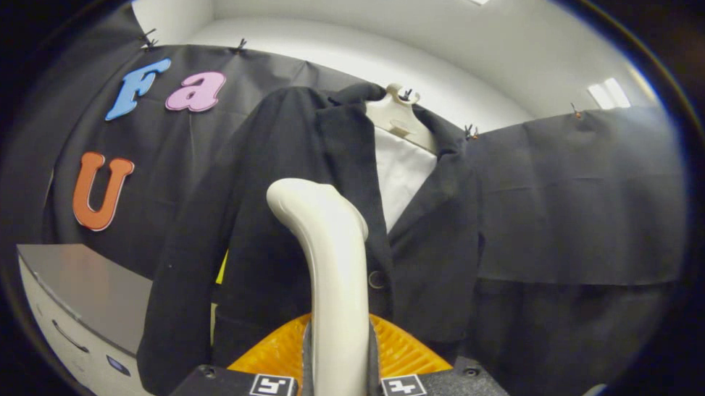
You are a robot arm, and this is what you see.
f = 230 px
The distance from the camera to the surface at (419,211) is 27.8 cm.
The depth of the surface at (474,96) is 127.8 cm.
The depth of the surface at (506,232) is 69.5 cm.
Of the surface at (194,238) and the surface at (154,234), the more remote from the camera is the surface at (154,234).
